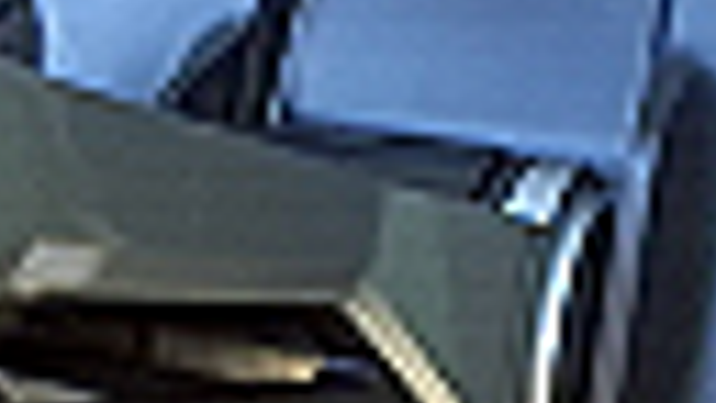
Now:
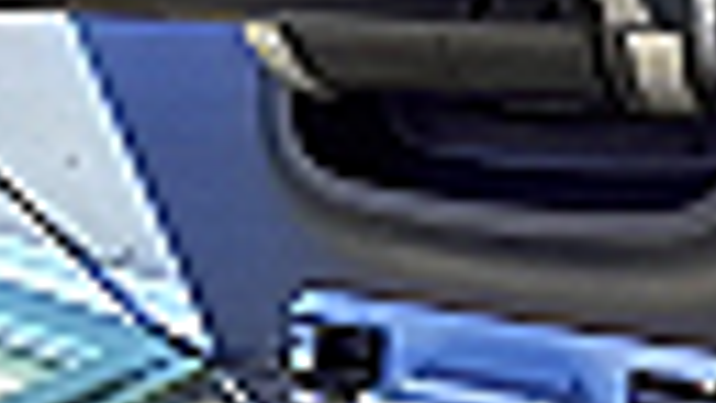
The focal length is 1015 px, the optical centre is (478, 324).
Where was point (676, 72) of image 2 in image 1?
out of view
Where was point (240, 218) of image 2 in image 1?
out of view
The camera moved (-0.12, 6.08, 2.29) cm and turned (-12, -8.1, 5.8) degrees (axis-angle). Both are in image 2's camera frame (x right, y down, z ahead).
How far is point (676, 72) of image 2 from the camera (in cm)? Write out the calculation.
In image 1: out of view, so can't triangulate
Depth ≈ 33.7 cm
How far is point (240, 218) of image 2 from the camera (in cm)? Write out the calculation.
In image 1: out of view, so can't triangulate
Depth ≈ 50.9 cm
